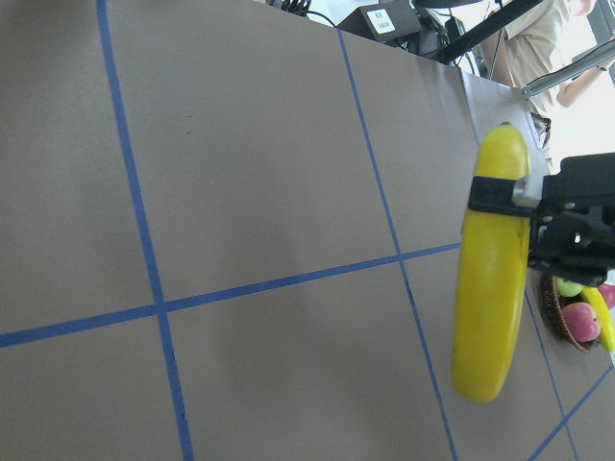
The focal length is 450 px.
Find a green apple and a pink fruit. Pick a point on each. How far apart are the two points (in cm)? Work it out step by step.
Green apple: pixel (567, 290), depth ≈ 100.3 cm
Pink fruit: pixel (581, 321), depth ≈ 96.7 cm
Difference in the image plane ≈ 6.3 cm
Depth difference = 100.3 - 96.7 = 3.6 cm
Distance = sqrt(difference in the image plane^2 + depth difference^2) = sqrt(6.3^2 + 3.6^2) = 7.3 cm
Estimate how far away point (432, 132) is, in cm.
87.4
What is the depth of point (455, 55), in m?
1.15
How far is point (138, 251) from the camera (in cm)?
42.8
